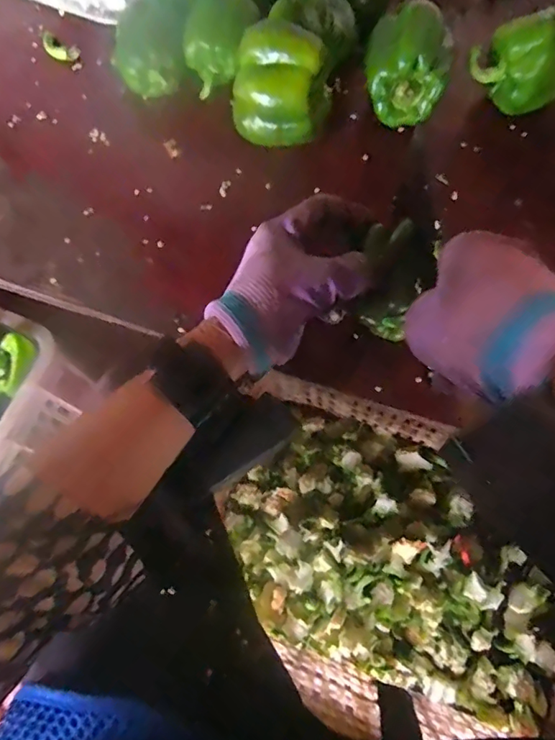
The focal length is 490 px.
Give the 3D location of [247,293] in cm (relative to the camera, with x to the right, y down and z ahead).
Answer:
(-1.7, -4.4, 28.9)

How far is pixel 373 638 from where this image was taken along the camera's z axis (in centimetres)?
60.3

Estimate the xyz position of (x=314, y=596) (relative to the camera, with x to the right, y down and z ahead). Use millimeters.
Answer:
(49, 296, 622)

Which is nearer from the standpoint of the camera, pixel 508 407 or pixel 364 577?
pixel 508 407

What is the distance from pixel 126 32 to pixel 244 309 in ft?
1.12

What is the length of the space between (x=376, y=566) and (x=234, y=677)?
0.32 meters

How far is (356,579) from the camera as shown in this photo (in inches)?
23.56

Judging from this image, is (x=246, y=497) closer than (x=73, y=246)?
No

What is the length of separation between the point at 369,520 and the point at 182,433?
425 millimetres

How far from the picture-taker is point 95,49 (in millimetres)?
518

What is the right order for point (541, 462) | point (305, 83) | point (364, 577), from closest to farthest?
point (541, 462) < point (305, 83) < point (364, 577)

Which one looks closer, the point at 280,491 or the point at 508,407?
the point at 508,407

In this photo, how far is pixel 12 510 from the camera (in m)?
0.24

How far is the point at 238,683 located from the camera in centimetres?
32.6

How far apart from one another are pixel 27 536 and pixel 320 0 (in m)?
0.48

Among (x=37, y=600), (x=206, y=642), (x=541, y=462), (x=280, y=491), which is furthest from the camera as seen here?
(x=280, y=491)

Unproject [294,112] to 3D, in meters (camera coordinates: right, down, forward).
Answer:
(0.014, -0.204, 0.403)

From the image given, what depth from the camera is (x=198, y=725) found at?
0.31 meters

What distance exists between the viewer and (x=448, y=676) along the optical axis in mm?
597

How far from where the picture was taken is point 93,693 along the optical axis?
300 millimetres

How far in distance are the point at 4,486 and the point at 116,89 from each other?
15.93 inches

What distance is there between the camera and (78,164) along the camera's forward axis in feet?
1.51

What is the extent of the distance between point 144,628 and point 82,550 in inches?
4.27
